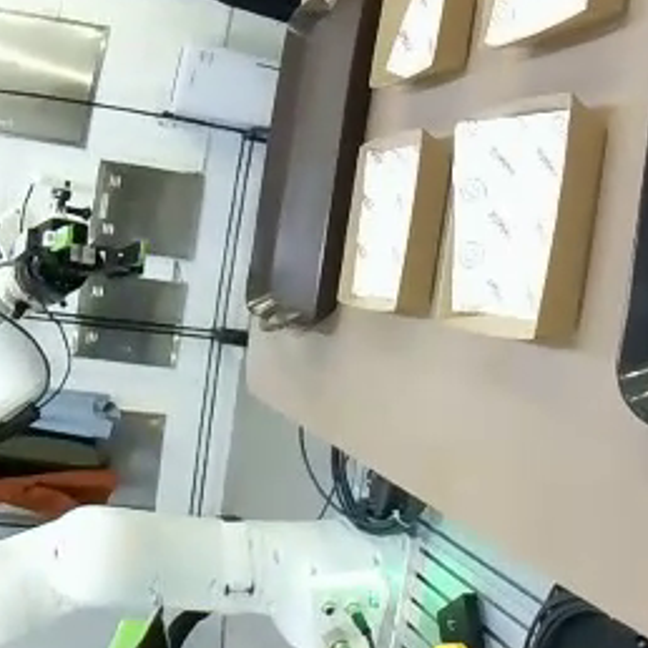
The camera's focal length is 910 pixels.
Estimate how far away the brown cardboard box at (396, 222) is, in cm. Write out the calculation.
Real span: about 14.3 cm
Endpoints: (384, 309), (409, 135)
Apparent span = sqrt((409 - 384)^2 + (309 - 135)^2) = 176 px
Distance = focal length * real span / apparent span = 910 * 14.3 / 176 = 73.9 cm
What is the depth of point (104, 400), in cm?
392.5
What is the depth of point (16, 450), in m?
3.747
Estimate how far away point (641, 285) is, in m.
0.431
